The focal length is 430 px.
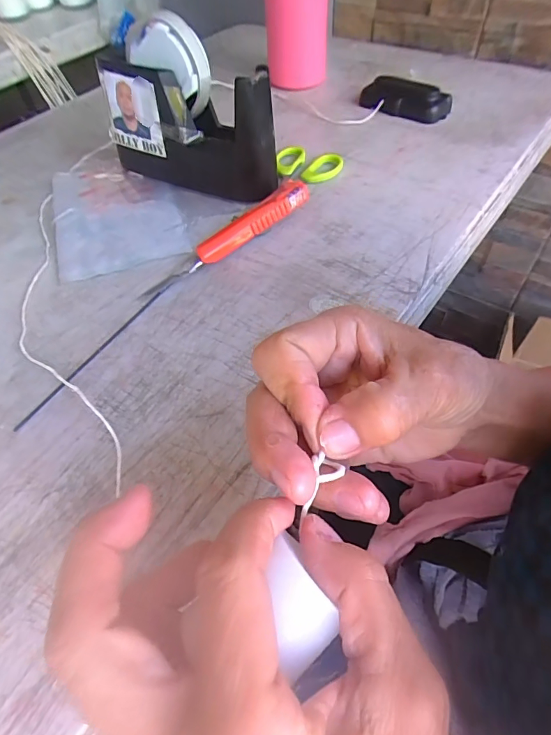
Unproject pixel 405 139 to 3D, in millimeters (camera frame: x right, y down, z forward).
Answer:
(145, -255, 478)

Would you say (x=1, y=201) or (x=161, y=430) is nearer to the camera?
(x=161, y=430)

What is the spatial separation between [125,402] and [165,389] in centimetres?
2.7

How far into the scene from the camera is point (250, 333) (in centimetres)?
31.6

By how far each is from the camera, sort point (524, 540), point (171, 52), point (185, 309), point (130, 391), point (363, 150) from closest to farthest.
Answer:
point (524, 540), point (130, 391), point (185, 309), point (171, 52), point (363, 150)

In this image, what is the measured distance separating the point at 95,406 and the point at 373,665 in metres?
0.23

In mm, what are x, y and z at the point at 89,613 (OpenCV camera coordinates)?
(-47, 63, 109)

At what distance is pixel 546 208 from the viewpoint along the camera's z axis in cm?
75.6

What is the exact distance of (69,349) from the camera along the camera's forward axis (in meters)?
0.31

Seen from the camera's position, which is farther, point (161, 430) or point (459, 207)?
point (459, 207)

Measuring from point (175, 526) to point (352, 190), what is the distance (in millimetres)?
348

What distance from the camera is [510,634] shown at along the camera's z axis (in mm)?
213

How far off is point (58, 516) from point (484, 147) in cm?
51.8

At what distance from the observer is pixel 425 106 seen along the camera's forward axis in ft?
1.60

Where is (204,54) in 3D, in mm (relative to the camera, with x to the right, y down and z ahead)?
(-61, -271, 370)

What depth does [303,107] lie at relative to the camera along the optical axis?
0.54 metres

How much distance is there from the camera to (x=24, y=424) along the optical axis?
277mm

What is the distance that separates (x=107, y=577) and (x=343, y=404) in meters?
0.09

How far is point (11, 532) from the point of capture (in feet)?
0.77

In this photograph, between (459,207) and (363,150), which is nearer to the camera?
(459,207)

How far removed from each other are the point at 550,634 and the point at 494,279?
0.86 m

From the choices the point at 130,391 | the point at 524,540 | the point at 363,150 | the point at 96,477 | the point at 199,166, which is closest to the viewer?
the point at 524,540

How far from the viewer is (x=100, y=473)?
0.832 ft
